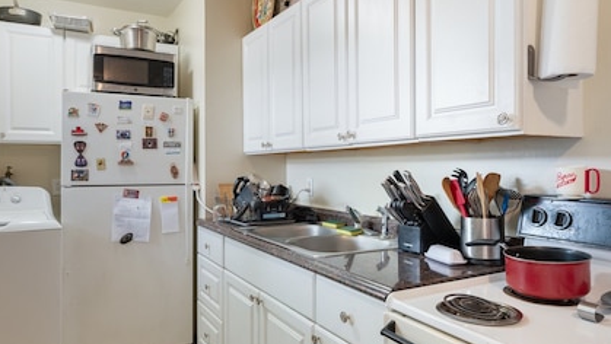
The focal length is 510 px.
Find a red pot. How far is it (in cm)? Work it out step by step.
Pixel: (549, 271)
Opposite edges: (505, 267), (591, 277)
Size in pixels = √((591 - 505)² + (277 - 267)²) = 87 px
Real size ≈ 20.7 cm
Distance from the camera = focal length · real size / size in pixels = 510 · 20.7 / 87 = 121.3 cm
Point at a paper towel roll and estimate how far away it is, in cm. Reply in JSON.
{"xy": [570, 21], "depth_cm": 132.5}
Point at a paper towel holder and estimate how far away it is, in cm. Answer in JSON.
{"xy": [530, 48], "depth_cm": 139.7}
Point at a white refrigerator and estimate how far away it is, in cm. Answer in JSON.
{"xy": [127, 229], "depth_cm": 280.2}
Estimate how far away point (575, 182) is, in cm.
143.3
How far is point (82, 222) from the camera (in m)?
2.704
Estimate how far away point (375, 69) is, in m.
1.856
